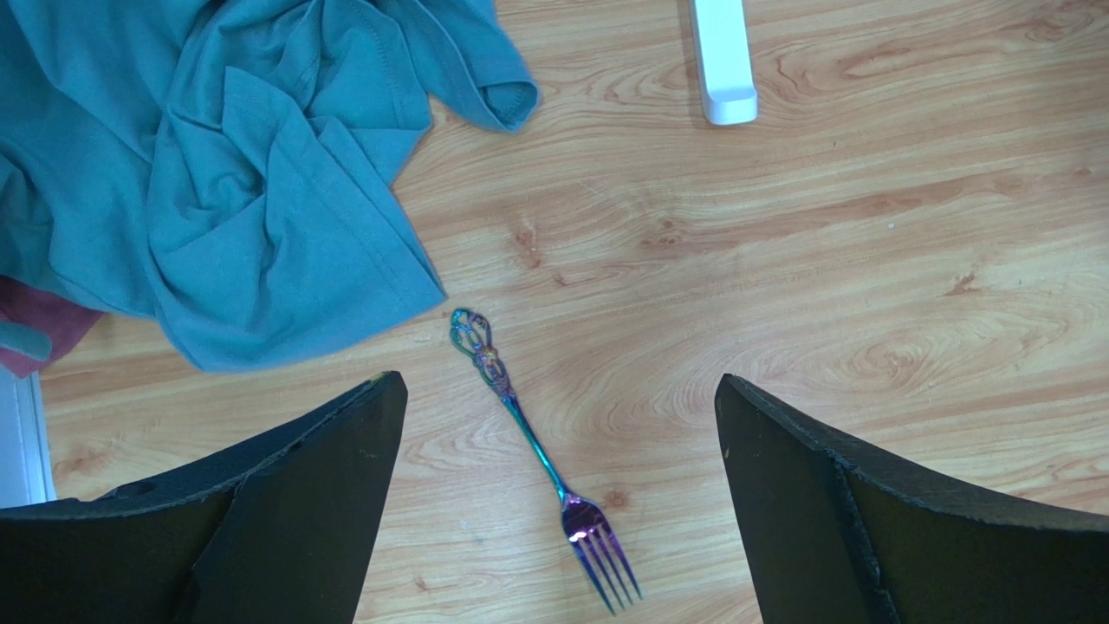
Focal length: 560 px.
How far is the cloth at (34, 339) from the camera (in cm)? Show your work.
Physical size ≈ 5.7 cm
Opposite edges: (21, 377), (51, 294)
Size in the image = √((51 − 21)² + (377 − 294)²) = 88 px
Depth = focal length × physical size / size in the image = 560 × 5.7 / 88 = 36.3 cm
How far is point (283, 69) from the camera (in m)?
0.349
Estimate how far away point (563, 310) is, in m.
0.360
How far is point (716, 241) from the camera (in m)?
0.363
